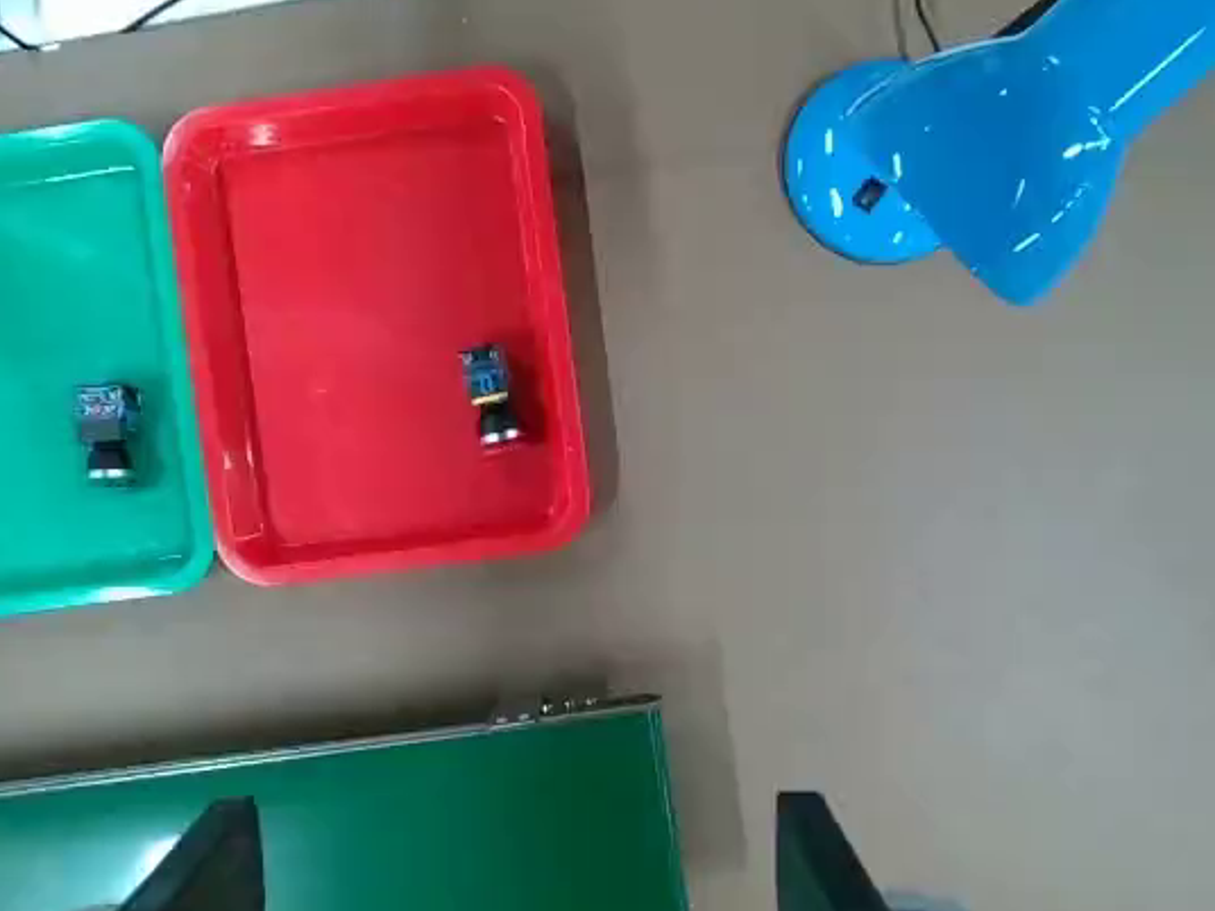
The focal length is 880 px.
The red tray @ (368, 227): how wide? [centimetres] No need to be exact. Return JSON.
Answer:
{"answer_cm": 26}
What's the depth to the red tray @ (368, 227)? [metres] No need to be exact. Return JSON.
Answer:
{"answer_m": 0.63}
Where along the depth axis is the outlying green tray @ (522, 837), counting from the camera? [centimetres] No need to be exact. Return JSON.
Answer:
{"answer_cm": 57}
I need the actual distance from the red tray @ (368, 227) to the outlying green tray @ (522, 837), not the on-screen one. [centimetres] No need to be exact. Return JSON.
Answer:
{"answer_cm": 43}
